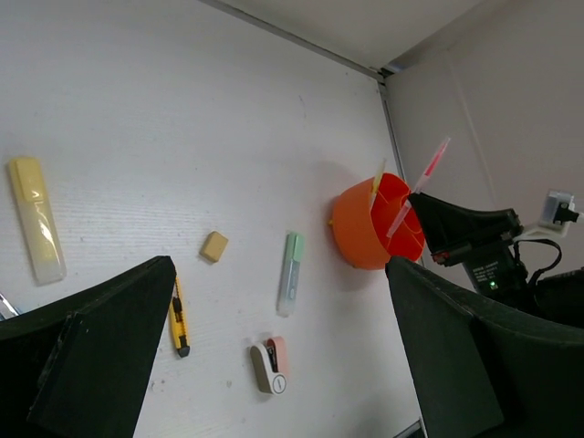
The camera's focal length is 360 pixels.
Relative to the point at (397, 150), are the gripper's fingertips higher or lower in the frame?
lower
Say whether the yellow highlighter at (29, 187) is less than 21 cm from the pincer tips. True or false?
false
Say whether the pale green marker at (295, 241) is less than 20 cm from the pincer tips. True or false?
false
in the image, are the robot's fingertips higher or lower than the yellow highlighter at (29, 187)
lower
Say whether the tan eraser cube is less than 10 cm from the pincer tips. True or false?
false
